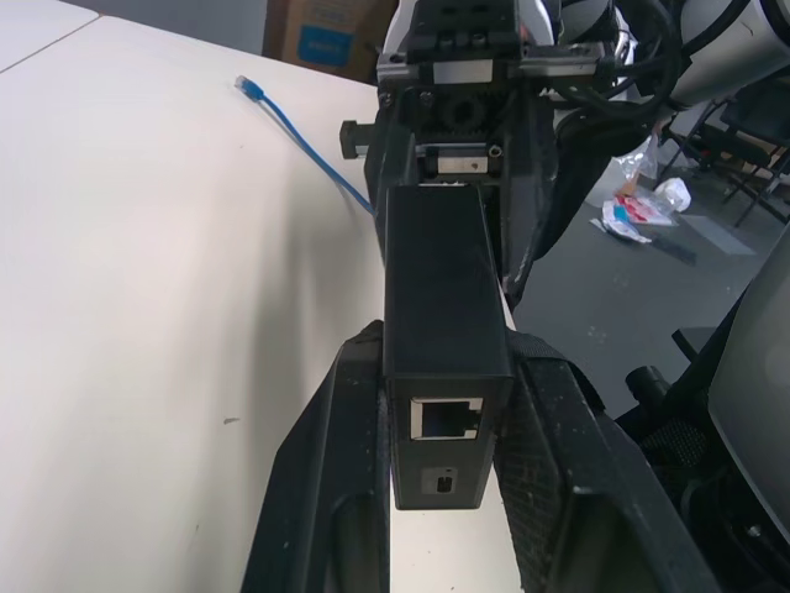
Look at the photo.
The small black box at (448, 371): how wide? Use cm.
1.8 cm
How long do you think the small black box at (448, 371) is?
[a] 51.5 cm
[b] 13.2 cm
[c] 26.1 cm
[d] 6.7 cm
[d]
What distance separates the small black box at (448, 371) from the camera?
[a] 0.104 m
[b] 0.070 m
[b]
